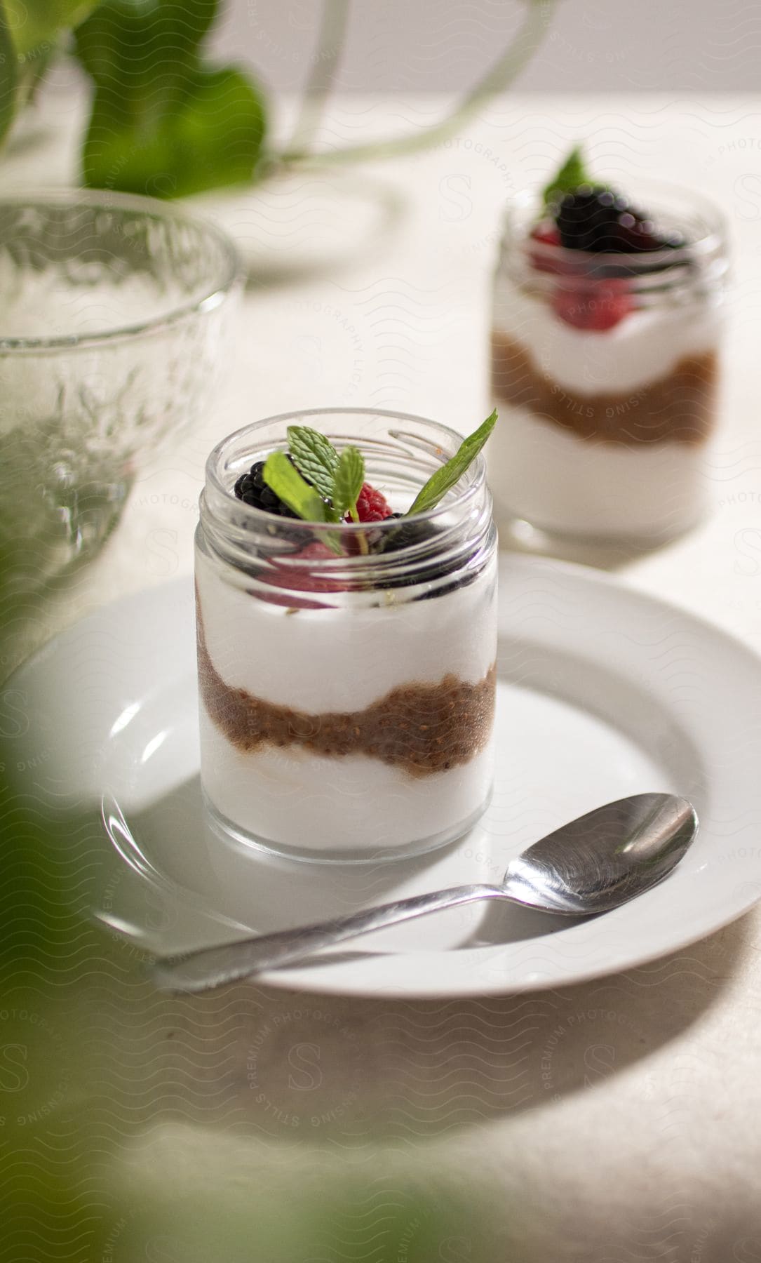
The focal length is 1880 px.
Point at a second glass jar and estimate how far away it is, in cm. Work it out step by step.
Location: (607, 377)
Edge pixels: (584, 536), (637, 184)
Size in pixels = sqrt((637 - 584)^2 + (536 - 184)^2) = 356 px
Physical size: about 10.4 cm
Depth = focal length * physical size / size in pixels = 1880 * 10.4 / 356 = 54.9 cm
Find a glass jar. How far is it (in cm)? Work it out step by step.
Location: (347, 650)
Edge pixels: (339, 859), (355, 412)
Size in pixels = sqrt((355 - 339)^2 + (859 - 412)^2) = 447 px
Physical size: about 10.1 cm
Depth = focal length * physical size / size in pixels = 1880 * 10.1 / 447 = 42.5 cm
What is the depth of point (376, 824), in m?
0.428
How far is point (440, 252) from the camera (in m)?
0.737
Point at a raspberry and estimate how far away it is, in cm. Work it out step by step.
Location: (593, 304)
Edge pixels: (553, 307), (631, 302)
Size in pixels = sqrt((631 - 553)^2 + (307 - 302)^2) = 78 px
Physical size: about 2.2 cm
Depth = focal length * physical size / size in pixels = 1880 * 2.2 / 78 = 53.0 cm
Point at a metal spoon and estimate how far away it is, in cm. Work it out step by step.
Location: (531, 880)
Edge pixels: (157, 983), (694, 827)
Size in pixels = sqrt((694 - 157)^2 + (983 - 827)^2) = 559 px
Physical size: about 12.4 cm
Depth = focal length * physical size / size in pixels = 1880 * 12.4 / 559 = 41.7 cm
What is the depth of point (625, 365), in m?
0.538
